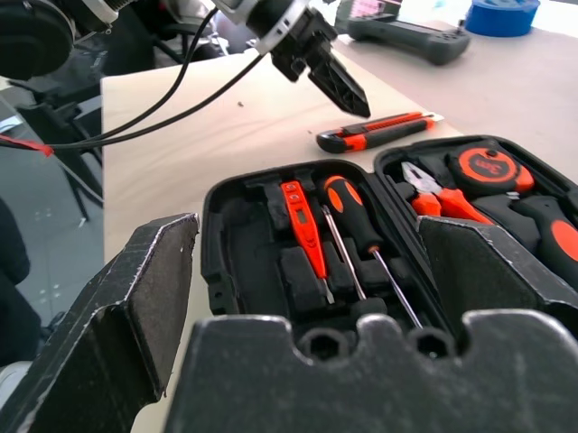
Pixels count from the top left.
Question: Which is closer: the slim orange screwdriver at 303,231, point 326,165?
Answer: The nearer one is the slim orange screwdriver at 303,231.

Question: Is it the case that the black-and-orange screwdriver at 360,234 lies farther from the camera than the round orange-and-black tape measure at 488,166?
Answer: no

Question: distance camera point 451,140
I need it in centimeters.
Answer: 33.1 cm from the camera.

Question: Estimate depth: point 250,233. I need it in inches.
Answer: That's 11.4 in.

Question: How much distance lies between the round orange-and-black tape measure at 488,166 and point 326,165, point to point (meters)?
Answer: About 0.135 m, straight-line.

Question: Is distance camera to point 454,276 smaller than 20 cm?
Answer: yes

